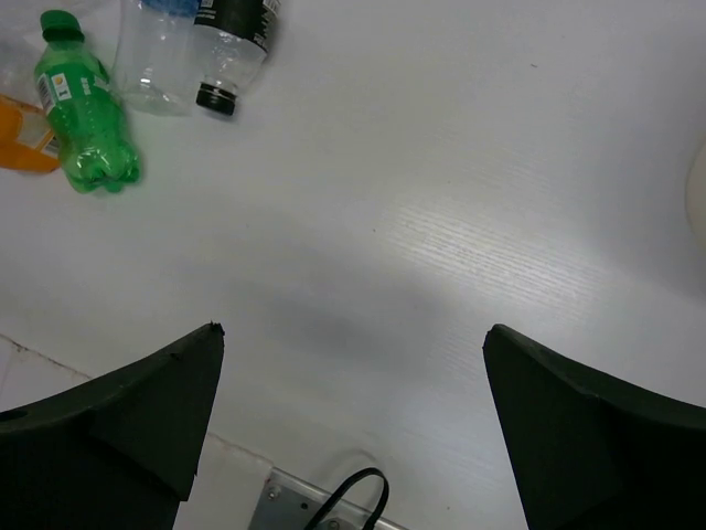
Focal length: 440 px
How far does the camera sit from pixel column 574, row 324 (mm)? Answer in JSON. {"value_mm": 365}
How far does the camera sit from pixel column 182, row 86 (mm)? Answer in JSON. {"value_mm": 406}
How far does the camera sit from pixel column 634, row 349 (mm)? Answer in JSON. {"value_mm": 359}
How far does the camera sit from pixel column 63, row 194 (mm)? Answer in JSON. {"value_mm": 424}
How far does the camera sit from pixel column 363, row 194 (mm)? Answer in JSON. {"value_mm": 386}
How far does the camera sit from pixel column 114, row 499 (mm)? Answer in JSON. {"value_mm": 82}
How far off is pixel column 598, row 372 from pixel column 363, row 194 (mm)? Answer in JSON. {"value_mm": 307}
